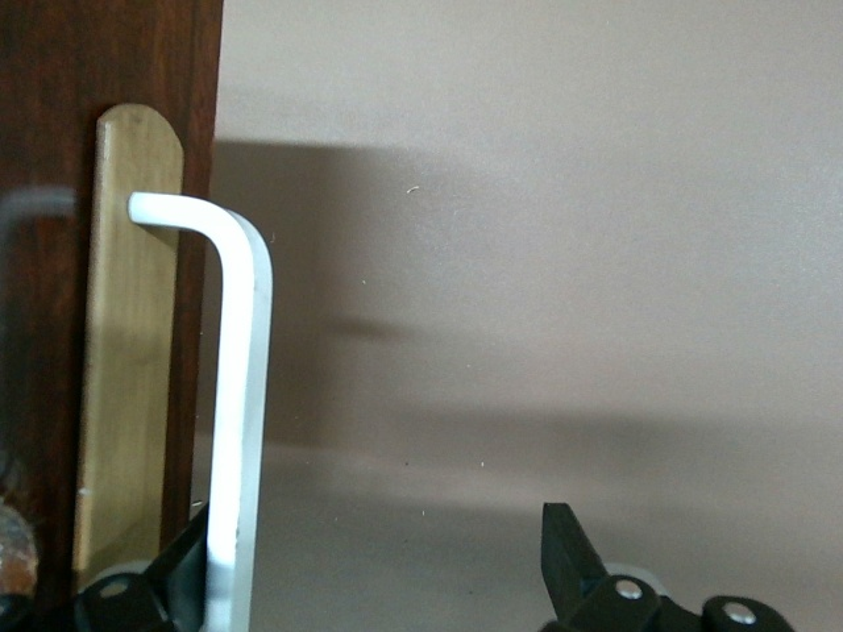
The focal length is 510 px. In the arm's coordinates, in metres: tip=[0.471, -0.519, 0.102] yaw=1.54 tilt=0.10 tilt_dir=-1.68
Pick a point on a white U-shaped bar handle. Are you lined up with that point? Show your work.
White U-shaped bar handle: pixel (244, 256)
Where the gripper would land: (426, 419)
Offset right in the picture ≈ -0.023 m
Offset up in the picture ≈ 0.081 m
Picture right, in the arm's axes = (cos(yaw), sin(yaw)) = (cos(1.54), sin(1.54)) = (0.031, 1.000)
Picture up, in the arm's axes = (-sin(yaw), cos(yaw)) = (-1.000, 0.031)
Move = offset right × picture right + offset up × picture up = -0.023 × (0.031, 1.000) + 0.081 × (-1.000, 0.031) = (-0.082, -0.020) m
Target = tip + move = (0.471, -0.519) + (-0.082, -0.020) = (0.389, -0.539) m
Distance to move = √((-0.082)² + (-0.020)²) = 0.084 m
Lined up (within 0.02 m)? 0.084 ≥ 0.02, so no
